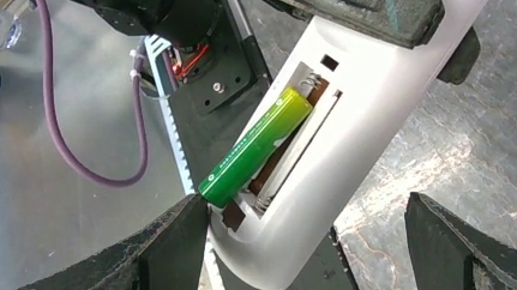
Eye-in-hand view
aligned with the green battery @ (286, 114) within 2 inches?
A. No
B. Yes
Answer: B
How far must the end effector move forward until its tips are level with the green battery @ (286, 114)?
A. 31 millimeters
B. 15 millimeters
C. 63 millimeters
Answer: B
